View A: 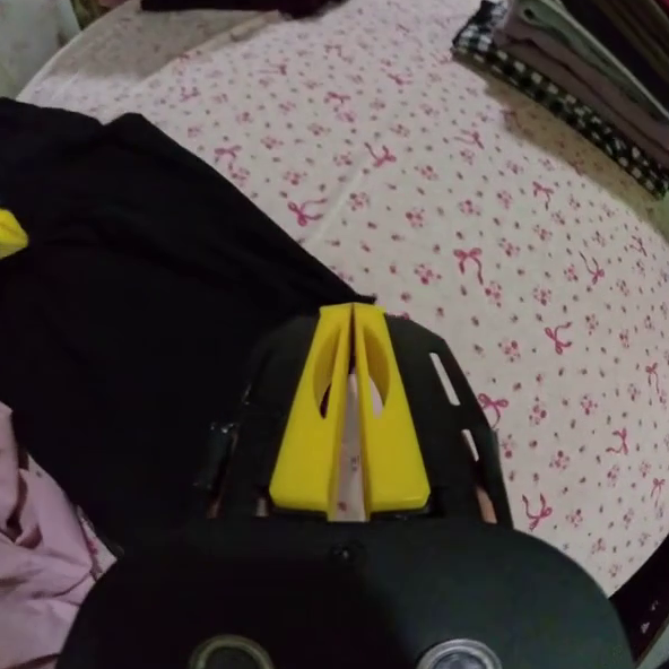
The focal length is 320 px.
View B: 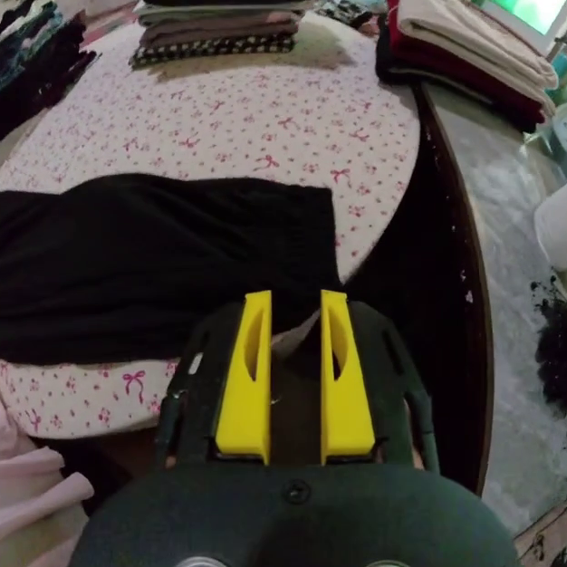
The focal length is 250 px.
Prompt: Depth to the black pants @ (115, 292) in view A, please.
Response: roughly 26.5 centimetres

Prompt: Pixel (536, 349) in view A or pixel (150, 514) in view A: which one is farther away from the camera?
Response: pixel (536, 349) in view A

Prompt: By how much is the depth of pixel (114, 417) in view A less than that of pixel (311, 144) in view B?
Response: 14.3 centimetres

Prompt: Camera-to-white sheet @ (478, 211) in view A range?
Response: roughly 30.9 centimetres

